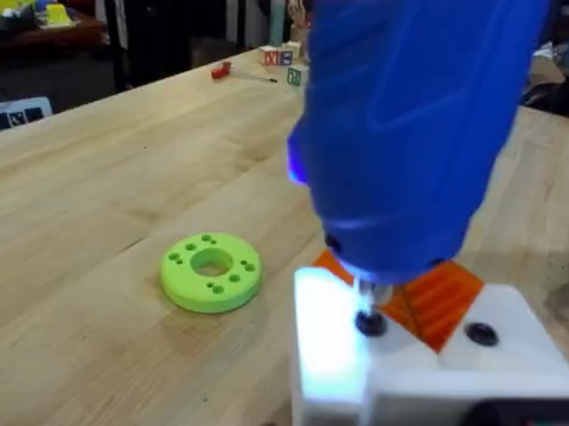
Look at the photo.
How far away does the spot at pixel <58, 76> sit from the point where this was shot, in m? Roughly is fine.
3.01 metres
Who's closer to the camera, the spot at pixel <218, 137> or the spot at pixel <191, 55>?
the spot at pixel <218, 137>
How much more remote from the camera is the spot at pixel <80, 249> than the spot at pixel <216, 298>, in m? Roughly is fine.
0.06 metres
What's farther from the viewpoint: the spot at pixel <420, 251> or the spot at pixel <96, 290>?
the spot at pixel <96, 290>
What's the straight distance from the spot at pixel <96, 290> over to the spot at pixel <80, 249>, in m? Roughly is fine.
0.06 metres
